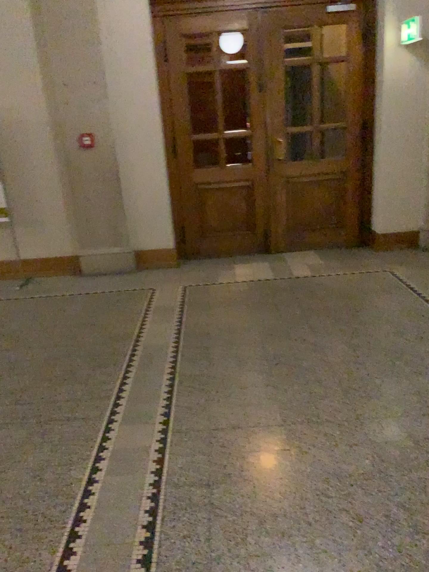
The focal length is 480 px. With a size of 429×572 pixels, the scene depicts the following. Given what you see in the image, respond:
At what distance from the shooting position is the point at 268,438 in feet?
8.01

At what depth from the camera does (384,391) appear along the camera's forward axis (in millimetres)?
2779

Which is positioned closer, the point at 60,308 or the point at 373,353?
the point at 373,353

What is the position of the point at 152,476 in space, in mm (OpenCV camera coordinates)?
(-288, 919, 2230)

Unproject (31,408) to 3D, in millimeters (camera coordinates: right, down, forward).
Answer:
(-1099, 779, 2871)

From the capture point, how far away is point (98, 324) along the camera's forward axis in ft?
13.4

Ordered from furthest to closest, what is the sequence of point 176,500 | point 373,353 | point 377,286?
1. point 377,286
2. point 373,353
3. point 176,500

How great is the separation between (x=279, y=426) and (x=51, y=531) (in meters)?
1.19

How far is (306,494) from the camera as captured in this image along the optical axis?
205cm

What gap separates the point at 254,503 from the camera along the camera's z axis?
2027 millimetres

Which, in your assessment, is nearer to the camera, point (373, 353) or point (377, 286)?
point (373, 353)

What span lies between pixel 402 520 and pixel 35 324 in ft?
10.9

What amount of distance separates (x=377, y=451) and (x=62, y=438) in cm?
162

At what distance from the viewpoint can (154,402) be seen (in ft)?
9.33

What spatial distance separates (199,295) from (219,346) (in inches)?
45.9

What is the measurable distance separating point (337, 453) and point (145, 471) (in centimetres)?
92

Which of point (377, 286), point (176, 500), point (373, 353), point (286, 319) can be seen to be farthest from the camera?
point (377, 286)

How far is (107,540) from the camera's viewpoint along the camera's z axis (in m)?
1.90

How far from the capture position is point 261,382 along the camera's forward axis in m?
2.98

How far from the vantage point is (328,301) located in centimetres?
417

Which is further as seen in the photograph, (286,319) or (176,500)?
(286,319)

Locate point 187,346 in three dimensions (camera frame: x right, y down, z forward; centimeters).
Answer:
(-19, 49, 353)

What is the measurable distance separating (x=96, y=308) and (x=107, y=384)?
1.47 m
